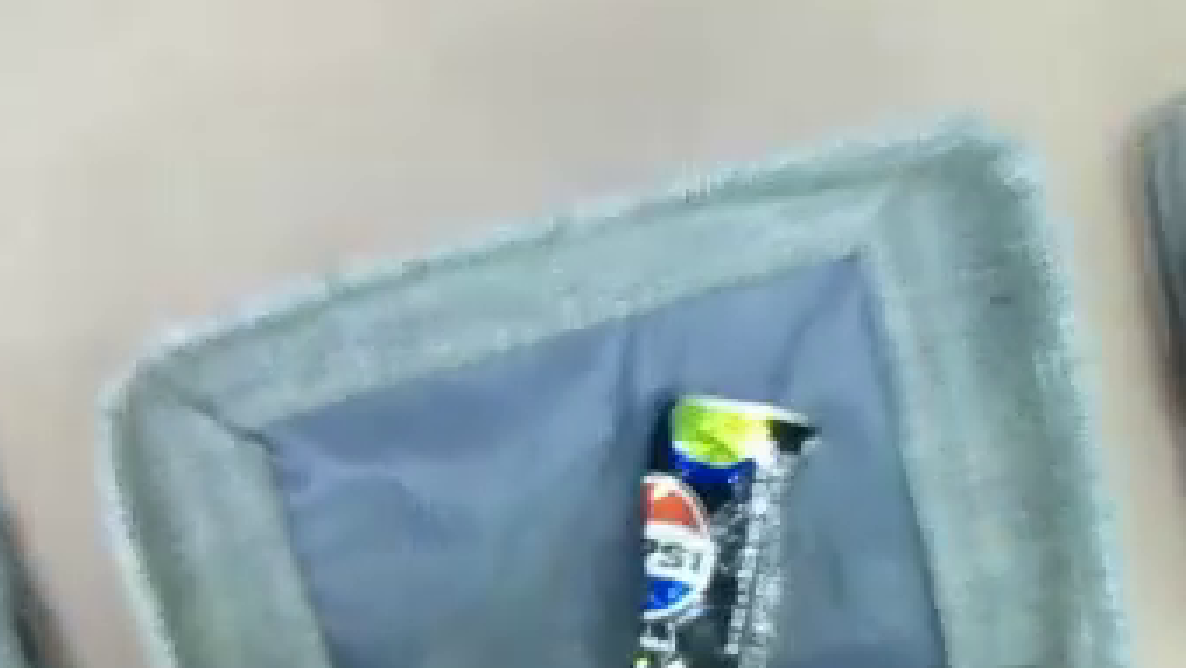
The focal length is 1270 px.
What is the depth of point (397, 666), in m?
0.413
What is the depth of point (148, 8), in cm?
36.4
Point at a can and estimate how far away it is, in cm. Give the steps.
Location: (722, 459)
Endpoints: (646, 564), (781, 586)
Apparent span = sqrt((781 - 646)^2 + (586 - 564)^2) = 137 px
Real span: about 4.3 cm
Depth = focal length * real span / apparent span = 1270 * 4.3 / 137 = 39.9 cm
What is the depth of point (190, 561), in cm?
37.0
